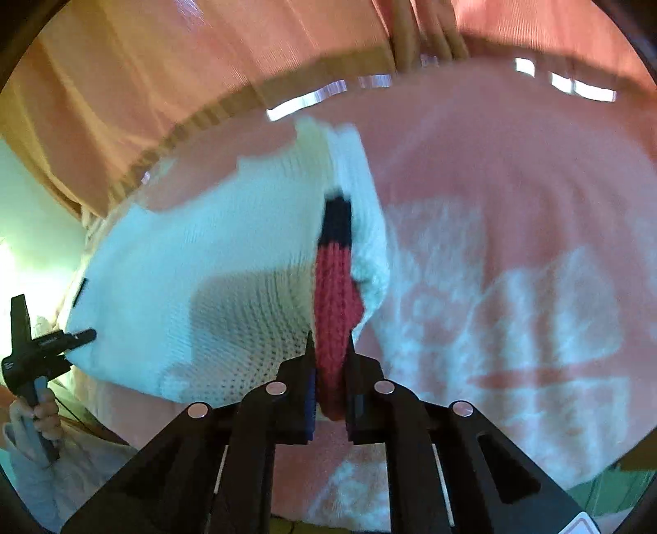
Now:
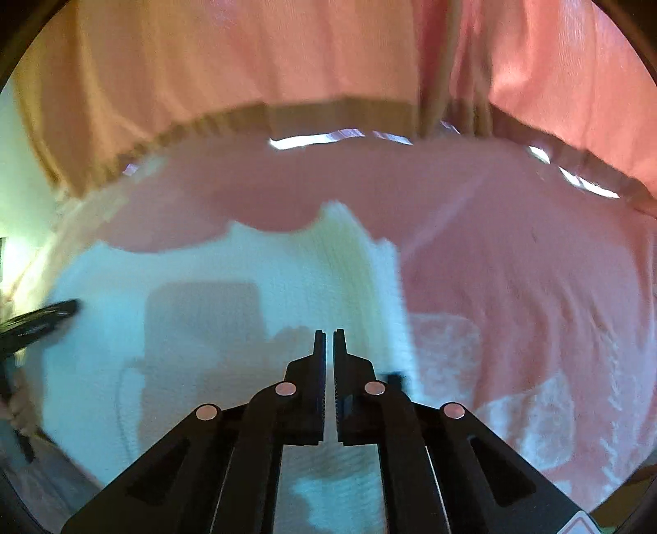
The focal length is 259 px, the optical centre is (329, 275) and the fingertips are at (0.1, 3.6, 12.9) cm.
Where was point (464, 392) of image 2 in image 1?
[473, 265]
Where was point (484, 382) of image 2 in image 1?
[494, 254]
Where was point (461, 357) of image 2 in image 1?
[465, 233]
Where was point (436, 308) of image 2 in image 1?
[432, 196]
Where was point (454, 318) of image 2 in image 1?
[452, 200]
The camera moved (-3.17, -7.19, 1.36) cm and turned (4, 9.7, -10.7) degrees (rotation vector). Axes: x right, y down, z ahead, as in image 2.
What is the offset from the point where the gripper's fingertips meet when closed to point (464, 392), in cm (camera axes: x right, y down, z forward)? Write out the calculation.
Match in image 1: (473, 265)
Lens distortion: too large to triangulate
Depth by eye ≈ 17.4 cm
Right of the camera ≈ 10.9 cm
Down from the camera ≈ 9.4 cm
Offset = (right, down, depth) - fingertips = (10.9, 9.4, 17.4) - (0.1, 3.6, 12.9) = (10.8, 5.8, 4.5) cm
Is that point where the fingertips would close? no
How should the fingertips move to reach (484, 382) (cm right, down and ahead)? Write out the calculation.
Match in image 1: (494, 254)
Lens distortion: too large to triangulate
Depth by eye ≈ 17.6 cm
Right of the camera ≈ 13.0 cm
Down from the camera ≈ 9.0 cm
Offset = (right, down, depth) - fingertips = (13.0, 9.0, 17.6) - (0.1, 3.6, 12.9) = (12.9, 5.4, 4.7) cm
Is that point where the fingertips would close? no
